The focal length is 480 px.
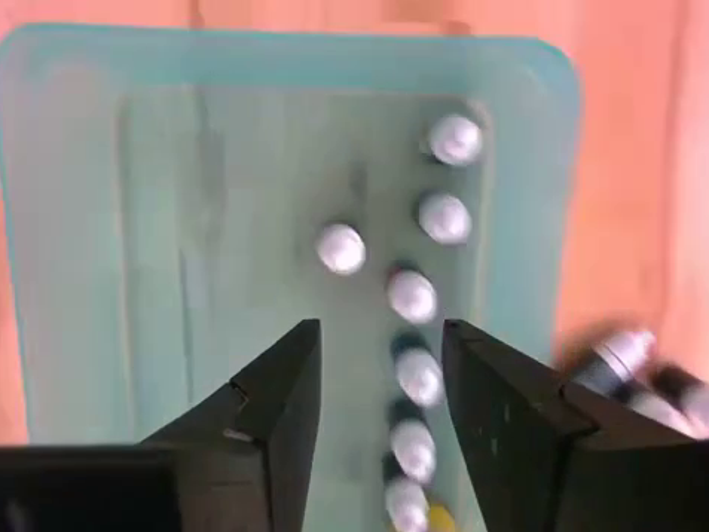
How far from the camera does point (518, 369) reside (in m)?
0.081

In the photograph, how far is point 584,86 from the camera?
0.704 ft

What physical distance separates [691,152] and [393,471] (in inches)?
8.22

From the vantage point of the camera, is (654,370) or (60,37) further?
(654,370)

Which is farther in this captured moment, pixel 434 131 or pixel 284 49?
pixel 284 49

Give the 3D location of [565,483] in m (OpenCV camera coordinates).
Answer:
(0.027, 0.028, 0.062)

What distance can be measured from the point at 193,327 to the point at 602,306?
0.198 m

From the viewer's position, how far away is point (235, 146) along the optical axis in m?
0.216

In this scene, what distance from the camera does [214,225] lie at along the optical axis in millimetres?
223

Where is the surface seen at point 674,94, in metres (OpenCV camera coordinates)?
(0.143, -0.077, 0.216)

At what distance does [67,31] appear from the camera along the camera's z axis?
0.205 metres

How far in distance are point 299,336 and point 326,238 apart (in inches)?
3.89

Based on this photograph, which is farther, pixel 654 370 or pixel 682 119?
pixel 654 370

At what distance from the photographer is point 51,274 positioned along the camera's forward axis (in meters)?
0.226

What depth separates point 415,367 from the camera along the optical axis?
19.9cm

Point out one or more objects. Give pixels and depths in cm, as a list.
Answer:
- tray (168,222): 22.2 cm

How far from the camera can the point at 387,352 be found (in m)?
0.237

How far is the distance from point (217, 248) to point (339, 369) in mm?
83
